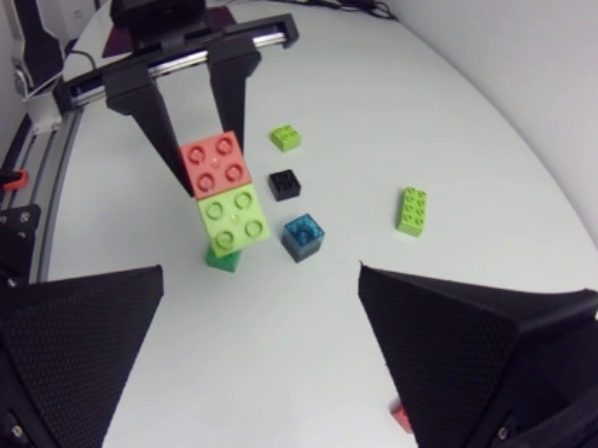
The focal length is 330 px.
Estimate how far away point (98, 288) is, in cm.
6.8
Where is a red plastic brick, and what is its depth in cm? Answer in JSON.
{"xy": [212, 155], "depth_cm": 17.2}
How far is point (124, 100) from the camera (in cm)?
17.2
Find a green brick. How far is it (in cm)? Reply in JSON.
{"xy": [412, 215], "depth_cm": 37.4}
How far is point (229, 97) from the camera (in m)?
0.188
